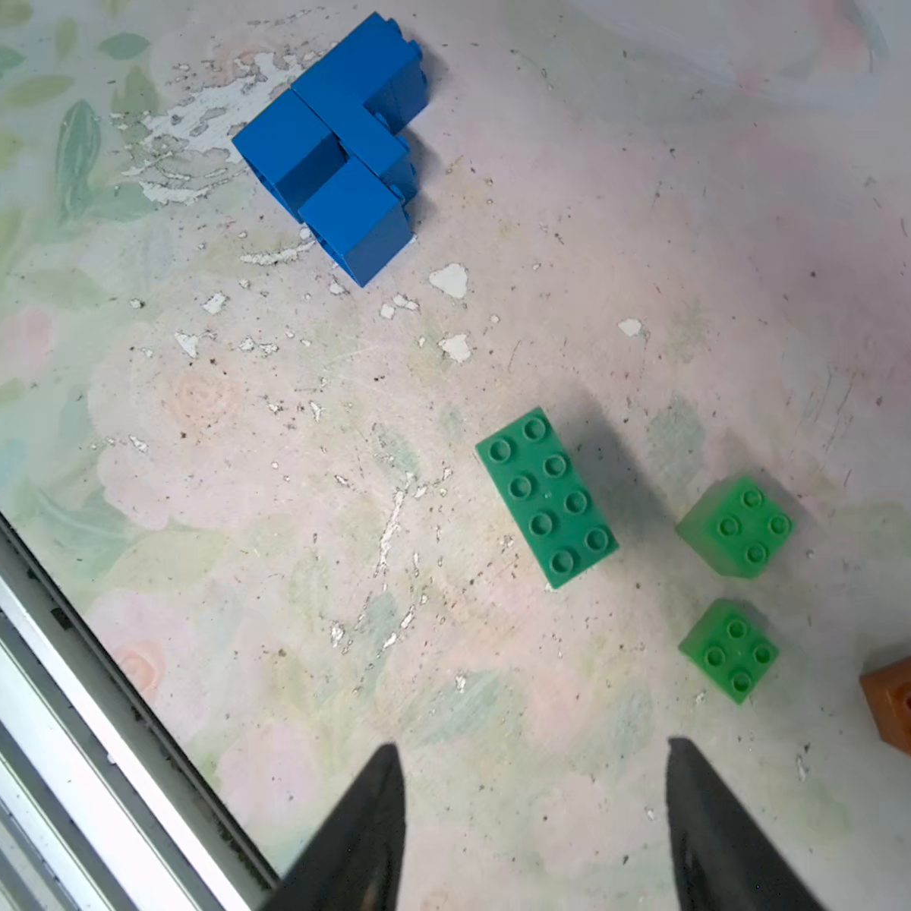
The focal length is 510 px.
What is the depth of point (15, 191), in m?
0.28
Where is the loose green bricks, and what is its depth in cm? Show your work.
Location: (547, 498)
Edges: (507, 425), (587, 569)
Size in pixels = √((587 − 507)² + (569 − 425)²) = 165 px
Real size ≈ 6.3 cm
Distance from the camera = focal length × real size / size in pixels = 510 × 6.3 / 165 = 19.5 cm
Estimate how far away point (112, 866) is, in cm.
24.6
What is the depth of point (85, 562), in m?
0.26
